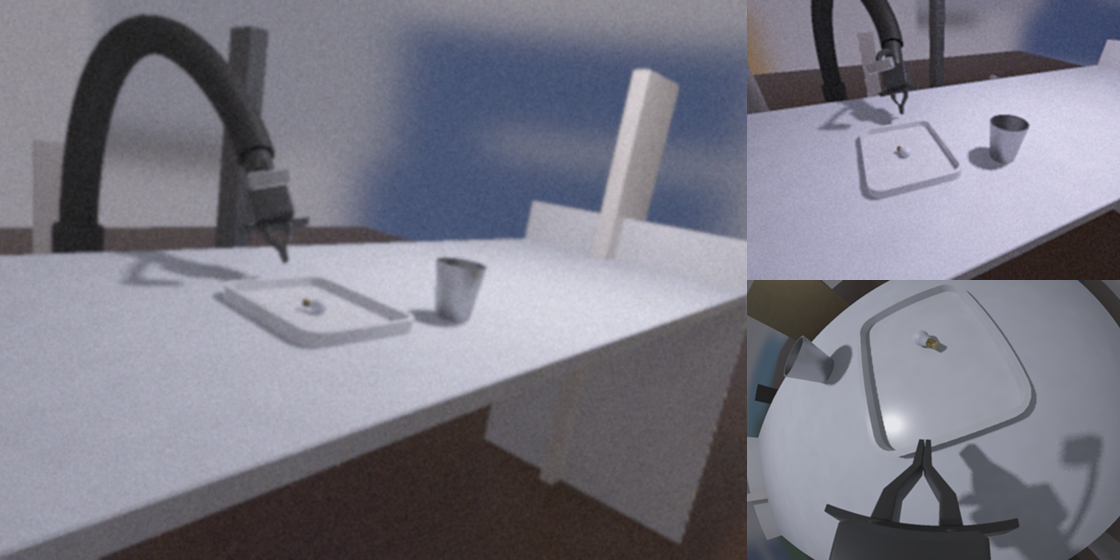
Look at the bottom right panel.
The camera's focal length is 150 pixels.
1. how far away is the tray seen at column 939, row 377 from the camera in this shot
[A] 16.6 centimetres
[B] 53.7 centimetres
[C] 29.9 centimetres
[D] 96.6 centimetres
[A] 16.6 centimetres
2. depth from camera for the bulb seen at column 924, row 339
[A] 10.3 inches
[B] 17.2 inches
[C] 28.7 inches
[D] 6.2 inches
[D] 6.2 inches
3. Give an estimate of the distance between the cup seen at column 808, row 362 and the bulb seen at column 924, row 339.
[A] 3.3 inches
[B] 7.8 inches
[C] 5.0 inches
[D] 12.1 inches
[B] 7.8 inches
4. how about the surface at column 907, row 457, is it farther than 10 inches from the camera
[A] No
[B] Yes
[A] No
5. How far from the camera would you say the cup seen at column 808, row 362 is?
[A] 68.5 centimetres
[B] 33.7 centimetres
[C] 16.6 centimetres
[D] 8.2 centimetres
[C] 16.6 centimetres
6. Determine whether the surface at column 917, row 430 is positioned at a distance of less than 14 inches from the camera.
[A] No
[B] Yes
[B] Yes
